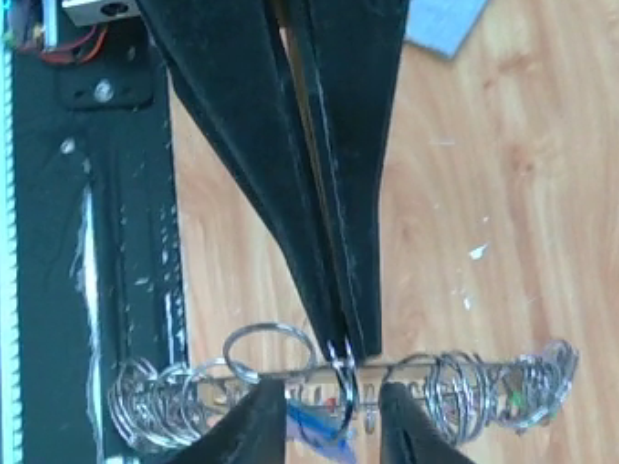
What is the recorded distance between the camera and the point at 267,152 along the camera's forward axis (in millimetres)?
122

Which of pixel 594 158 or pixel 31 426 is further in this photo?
pixel 594 158

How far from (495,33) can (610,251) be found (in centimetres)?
20.7

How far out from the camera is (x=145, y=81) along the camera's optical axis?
1.890 feet

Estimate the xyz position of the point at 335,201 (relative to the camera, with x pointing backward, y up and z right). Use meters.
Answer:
(-0.130, 0.005, 0.005)

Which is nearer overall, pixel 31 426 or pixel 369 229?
pixel 369 229

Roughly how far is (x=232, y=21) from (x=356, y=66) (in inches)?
0.81

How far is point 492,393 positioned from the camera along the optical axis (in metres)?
0.183

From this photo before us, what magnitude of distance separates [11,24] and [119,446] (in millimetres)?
340

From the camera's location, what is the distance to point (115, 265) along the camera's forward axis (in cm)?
53.8

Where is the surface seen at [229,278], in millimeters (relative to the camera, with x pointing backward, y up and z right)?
(-537, -36, -59)

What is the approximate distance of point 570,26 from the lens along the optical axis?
61.2 centimetres

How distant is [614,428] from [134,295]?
374mm

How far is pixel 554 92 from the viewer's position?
0.593 metres

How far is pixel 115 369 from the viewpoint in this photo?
51.4cm

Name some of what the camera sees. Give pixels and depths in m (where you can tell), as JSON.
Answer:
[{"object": "keyring", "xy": [495, 388]}, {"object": "blue-tagged key", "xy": [316, 426], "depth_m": 0.157}]

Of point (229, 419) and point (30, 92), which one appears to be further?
point (30, 92)

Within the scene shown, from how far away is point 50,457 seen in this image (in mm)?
494
